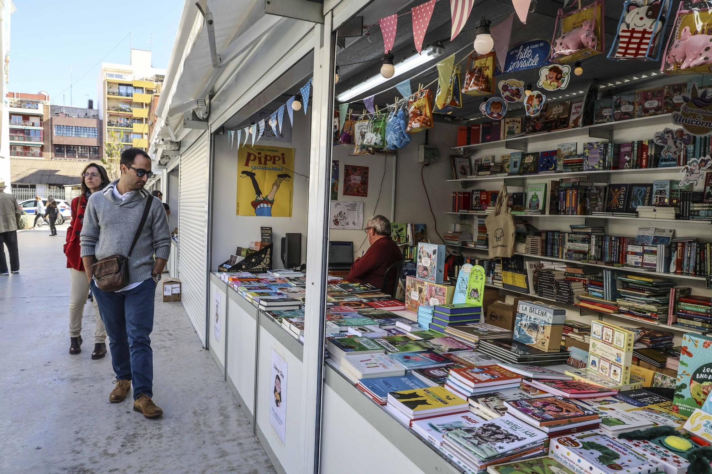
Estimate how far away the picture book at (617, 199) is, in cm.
449.6
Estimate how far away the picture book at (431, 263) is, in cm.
287.5
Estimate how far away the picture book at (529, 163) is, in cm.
554.3
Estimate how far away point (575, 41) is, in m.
2.074
